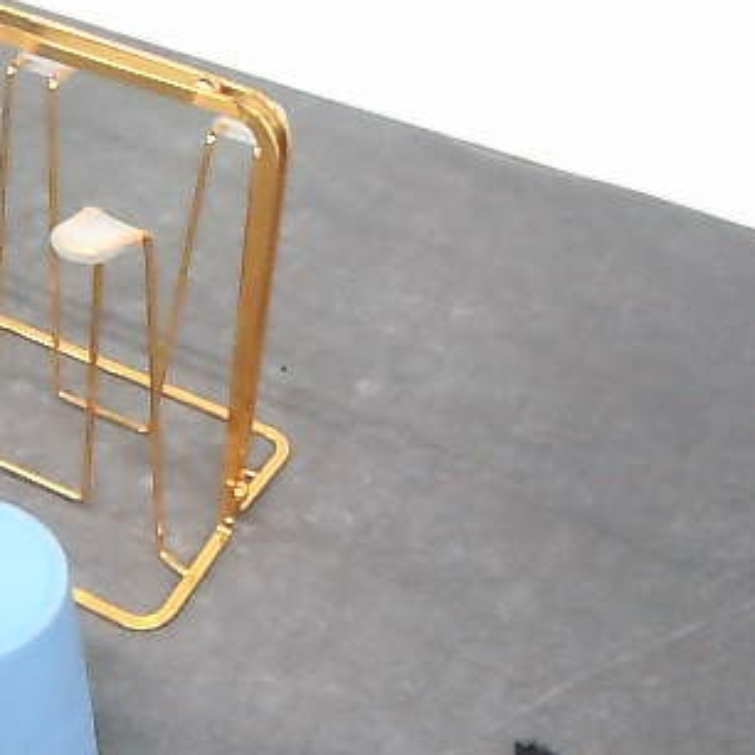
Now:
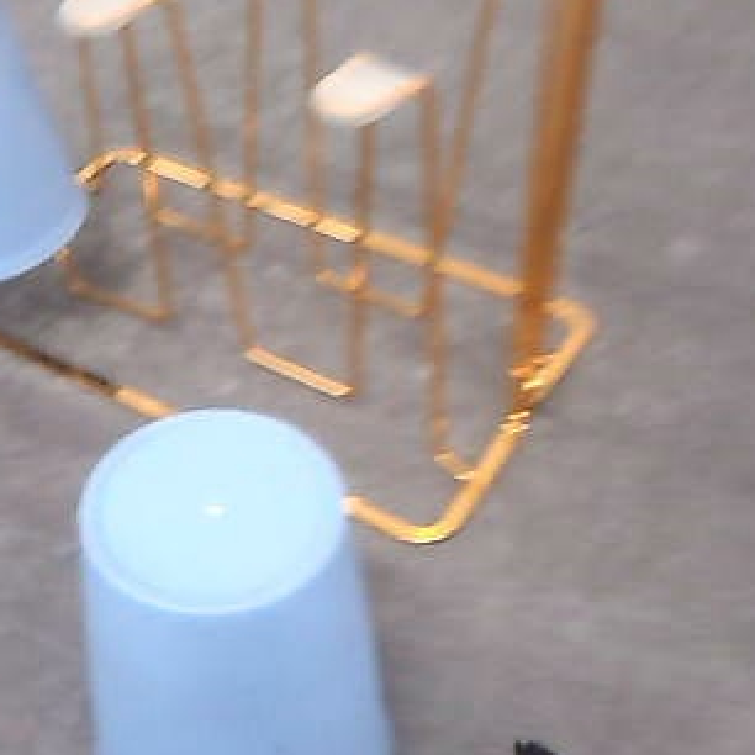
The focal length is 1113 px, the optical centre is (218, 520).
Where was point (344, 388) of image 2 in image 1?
[77, 493]
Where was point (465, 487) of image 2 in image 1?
[180, 581]
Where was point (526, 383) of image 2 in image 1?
[235, 493]
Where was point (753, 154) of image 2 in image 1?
[423, 312]
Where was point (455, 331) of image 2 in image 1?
[176, 447]
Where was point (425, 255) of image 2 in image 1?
[151, 379]
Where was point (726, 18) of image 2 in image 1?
[405, 200]
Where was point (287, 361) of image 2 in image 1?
[27, 467]
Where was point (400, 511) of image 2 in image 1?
[124, 602]
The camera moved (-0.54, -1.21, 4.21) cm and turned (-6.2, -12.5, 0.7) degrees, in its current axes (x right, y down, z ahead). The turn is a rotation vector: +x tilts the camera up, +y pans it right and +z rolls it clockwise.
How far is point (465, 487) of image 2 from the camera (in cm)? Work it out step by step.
Match in image 1: (180, 581)
Lens distortion: small
Corrected for the turn = (180, 581) rotated by (6.2, 12.5, -0.7) degrees = (425, 459)
Parallax in x = 425 - 465 = -40 px
Pixels from centre = 425 - 218 = 207 px
Depth = (focal length * move right - pixels from centre * move ahead) / parallax = (1113 * (-0.54) - 207 * 4.21) / (-40) = (-601.02 - 871.47) / (-40) = -1472.49 / (-40) = 36.8 cm
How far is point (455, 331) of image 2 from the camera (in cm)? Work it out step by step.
Match in image 1: (176, 447)
Lens distortion: small
Corrected for the turn = (176, 447) rotated by (6.2, 12.5, -0.7) degrees = (421, 321)
Parallax in x = 421 - 455 = -34 px
Pixels from centre = 421 - 218 = 203 px
Depth = (focal length * move right - pixels from centre * move ahead) / parallax = (1113 * (-0.54) - 203 * 4.21) / (-34) = (-601.02 - 854.63) / (-34) = -1455.65 / (-34) = 42.8 cm
